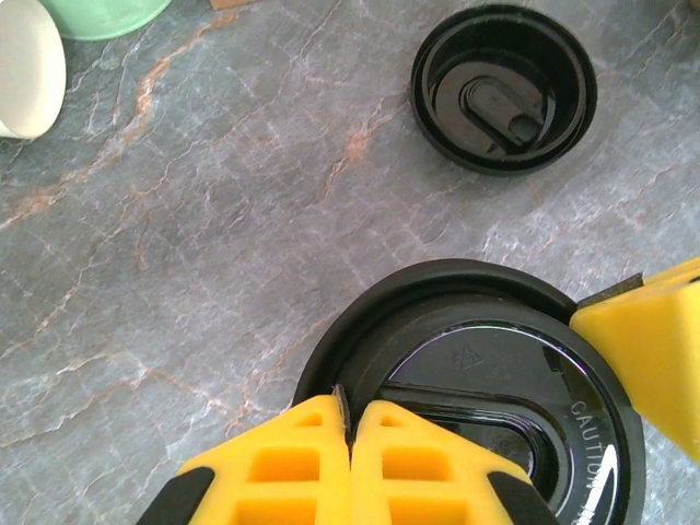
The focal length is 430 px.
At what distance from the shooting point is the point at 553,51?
0.21 meters

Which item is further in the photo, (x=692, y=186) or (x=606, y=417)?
(x=692, y=186)

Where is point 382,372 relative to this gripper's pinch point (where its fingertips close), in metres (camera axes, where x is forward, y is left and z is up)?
(0.002, -0.007, 0.010)

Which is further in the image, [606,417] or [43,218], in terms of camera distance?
[43,218]

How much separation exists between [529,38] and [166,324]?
0.22 meters

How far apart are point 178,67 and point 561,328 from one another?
0.663ft

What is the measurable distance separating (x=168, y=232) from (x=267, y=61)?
95mm

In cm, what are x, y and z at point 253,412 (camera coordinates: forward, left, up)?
(19.6, 4.2, -6.8)

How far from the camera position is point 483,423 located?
0.10m

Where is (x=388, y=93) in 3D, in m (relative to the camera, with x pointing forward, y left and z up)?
(0.210, -0.022, 0.083)

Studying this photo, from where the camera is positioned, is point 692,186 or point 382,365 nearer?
point 382,365

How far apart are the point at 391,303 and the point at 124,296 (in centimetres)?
14.2

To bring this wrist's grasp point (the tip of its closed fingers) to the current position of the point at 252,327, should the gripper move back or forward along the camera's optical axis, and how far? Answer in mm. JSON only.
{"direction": "forward", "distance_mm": 105}

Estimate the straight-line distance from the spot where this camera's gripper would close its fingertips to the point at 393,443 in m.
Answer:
0.02

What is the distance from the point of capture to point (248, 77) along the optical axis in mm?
208

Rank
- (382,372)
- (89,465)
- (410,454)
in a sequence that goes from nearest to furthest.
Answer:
(410,454), (382,372), (89,465)

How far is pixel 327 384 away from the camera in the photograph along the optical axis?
0.11 metres

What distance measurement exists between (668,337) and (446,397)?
0.148 feet

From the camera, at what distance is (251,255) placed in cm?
20.1

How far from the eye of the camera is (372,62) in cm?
21.0

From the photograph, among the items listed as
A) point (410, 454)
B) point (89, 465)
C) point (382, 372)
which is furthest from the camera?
point (89, 465)

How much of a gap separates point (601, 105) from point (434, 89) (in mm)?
86

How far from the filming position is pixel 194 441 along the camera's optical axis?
0.637 ft

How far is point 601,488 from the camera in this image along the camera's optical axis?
0.10 m

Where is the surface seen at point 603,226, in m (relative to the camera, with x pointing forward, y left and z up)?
(0.208, -0.126, 0.018)

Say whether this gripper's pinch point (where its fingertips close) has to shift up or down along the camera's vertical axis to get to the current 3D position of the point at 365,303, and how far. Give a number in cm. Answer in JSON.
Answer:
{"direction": "up", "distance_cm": 2.4}

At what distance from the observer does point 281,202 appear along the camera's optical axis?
20.4 cm
